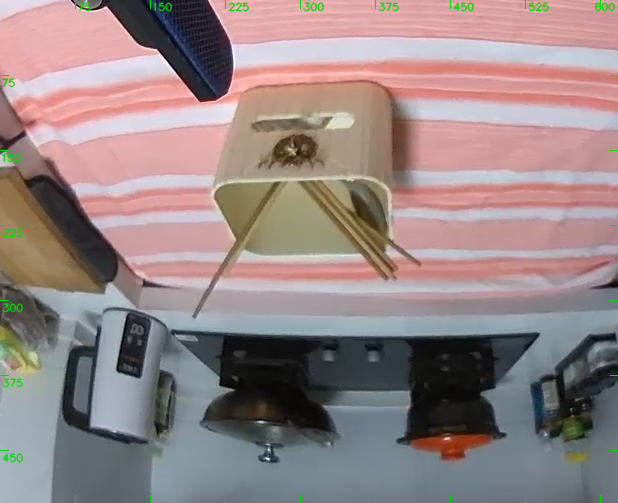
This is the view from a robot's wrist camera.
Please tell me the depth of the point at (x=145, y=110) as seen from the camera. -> ~49.5 centimeters
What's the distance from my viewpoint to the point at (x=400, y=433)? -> ~123.6 centimeters
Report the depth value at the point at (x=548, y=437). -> ~107.5 centimeters
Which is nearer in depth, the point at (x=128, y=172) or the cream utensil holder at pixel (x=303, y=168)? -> The cream utensil holder at pixel (x=303, y=168)
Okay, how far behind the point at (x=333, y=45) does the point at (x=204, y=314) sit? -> ~44.3 centimeters
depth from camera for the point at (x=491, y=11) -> ~34.6 centimeters
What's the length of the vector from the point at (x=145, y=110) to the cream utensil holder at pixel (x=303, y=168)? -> ~22.9 centimeters
